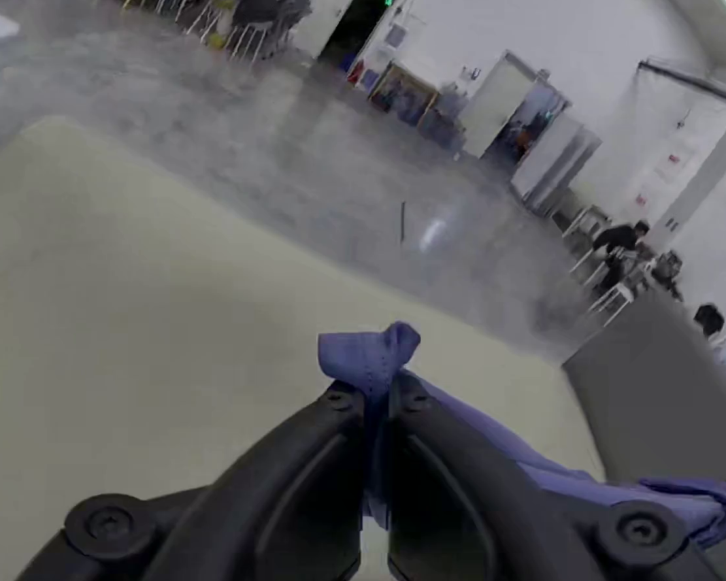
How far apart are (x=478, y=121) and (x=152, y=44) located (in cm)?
564.4

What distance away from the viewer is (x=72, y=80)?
1635 mm

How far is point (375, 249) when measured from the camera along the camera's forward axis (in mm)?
2307

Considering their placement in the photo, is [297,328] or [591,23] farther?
[591,23]

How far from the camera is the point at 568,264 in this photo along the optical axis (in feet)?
16.443

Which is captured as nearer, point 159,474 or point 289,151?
point 159,474

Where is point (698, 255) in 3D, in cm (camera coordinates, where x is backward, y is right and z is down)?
(-526.3, 651.2, -33.2)

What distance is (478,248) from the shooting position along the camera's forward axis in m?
3.335

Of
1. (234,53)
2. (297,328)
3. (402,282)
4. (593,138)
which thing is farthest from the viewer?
(593,138)

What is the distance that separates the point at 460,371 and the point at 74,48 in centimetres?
331.2

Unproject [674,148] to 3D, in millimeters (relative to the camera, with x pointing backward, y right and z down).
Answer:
(-5686, 6748, -2714)

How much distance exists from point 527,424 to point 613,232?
14.554 feet

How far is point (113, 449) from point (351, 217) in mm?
2133

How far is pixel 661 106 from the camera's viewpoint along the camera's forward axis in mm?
5519

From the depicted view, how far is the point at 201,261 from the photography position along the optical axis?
0.786 meters

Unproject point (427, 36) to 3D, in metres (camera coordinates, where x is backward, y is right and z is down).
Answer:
(-5.289, 1.109, -4.346)

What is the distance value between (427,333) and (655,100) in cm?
842.4

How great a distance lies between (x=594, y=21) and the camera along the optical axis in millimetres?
4714

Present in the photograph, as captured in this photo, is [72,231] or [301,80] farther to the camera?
[301,80]

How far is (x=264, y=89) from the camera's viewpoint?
332.7 centimetres

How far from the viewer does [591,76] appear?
5.401 metres

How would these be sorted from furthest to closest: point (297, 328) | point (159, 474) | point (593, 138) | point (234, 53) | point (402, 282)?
point (593, 138), point (234, 53), point (402, 282), point (297, 328), point (159, 474)

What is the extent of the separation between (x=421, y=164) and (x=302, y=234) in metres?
2.862
